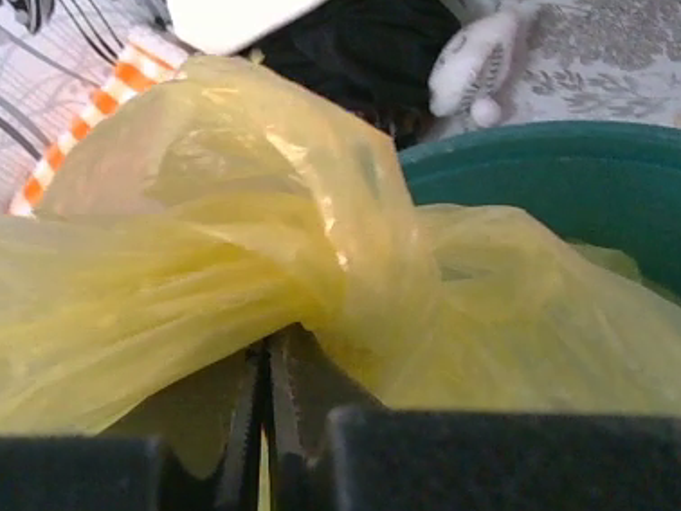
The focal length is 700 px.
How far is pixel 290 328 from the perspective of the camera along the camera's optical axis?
0.121 m

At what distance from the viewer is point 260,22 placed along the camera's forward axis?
597 mm

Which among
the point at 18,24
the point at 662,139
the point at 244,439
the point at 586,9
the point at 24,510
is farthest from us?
the point at 18,24

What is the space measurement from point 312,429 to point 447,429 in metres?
0.046

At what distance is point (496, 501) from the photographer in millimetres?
33

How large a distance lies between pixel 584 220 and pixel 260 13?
445 millimetres

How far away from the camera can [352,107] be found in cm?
55.3

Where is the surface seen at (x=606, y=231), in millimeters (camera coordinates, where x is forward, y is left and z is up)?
(222, -80, 8)

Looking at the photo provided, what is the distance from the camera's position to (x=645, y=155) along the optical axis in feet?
0.641

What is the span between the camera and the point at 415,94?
0.548 meters

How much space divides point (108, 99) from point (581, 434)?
0.694m

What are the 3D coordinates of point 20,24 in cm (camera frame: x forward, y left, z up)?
(61.8, 30.0, 21.7)

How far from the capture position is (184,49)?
63.9cm

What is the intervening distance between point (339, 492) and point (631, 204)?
19.6 cm

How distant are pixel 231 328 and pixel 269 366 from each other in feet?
0.046

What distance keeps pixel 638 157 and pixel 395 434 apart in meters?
0.183

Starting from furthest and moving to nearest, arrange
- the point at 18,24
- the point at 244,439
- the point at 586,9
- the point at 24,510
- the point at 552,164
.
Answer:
the point at 18,24
the point at 586,9
the point at 552,164
the point at 244,439
the point at 24,510

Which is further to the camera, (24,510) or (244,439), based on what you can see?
(244,439)

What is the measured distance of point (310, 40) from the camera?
0.561 meters

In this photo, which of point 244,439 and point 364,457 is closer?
point 364,457

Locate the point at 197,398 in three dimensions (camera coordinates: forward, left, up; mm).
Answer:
(89, 18, -18)

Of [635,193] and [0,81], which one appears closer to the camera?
[635,193]

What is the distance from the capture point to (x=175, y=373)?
0.328ft
